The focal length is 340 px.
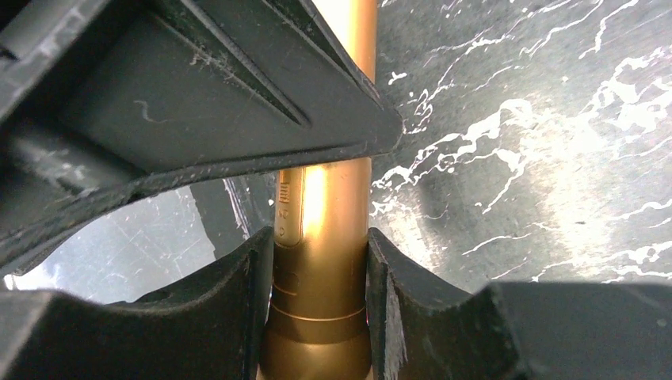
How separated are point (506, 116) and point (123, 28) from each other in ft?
0.863

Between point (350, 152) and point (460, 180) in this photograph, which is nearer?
point (350, 152)

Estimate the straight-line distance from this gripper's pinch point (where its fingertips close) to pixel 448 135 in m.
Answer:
0.178

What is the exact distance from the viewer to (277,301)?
11.6 cm

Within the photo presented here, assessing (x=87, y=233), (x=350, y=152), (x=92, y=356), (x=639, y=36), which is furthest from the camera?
(x=87, y=233)

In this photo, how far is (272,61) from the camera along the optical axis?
0.292 ft

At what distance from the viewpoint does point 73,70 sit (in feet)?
0.205

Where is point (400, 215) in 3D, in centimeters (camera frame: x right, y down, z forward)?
(5.7, 2.0, 30.4)

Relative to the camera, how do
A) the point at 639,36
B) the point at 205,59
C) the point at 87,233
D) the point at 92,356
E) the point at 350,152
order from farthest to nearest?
1. the point at 87,233
2. the point at 639,36
3. the point at 350,152
4. the point at 205,59
5. the point at 92,356

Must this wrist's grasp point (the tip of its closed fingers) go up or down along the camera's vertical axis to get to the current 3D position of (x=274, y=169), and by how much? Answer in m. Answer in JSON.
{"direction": "up", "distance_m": 0.024}

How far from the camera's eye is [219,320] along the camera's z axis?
0.220ft

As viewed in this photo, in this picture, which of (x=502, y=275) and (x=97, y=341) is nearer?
(x=97, y=341)

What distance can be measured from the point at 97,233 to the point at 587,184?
1.846ft

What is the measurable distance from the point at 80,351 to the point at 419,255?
28.7 centimetres

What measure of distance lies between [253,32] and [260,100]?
1.7 centimetres

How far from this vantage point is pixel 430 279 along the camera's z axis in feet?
0.285

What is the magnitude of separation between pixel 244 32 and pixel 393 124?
0.052 meters

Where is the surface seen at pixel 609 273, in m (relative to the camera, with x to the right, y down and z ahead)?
(0.200, 0.059, 0.250)

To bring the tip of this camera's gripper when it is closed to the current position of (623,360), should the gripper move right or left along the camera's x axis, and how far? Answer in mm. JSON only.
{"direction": "right", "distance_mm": 33}

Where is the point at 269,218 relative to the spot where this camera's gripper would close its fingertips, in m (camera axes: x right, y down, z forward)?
(-0.062, 0.008, 0.209)

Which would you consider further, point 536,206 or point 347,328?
point 536,206

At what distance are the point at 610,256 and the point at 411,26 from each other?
0.233m

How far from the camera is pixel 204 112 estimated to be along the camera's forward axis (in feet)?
0.266

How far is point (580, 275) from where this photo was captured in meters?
0.256

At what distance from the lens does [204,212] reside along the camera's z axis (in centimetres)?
38.9

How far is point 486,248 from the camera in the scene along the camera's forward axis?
0.918 ft

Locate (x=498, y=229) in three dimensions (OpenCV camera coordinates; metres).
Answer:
(0.130, 0.029, 0.275)
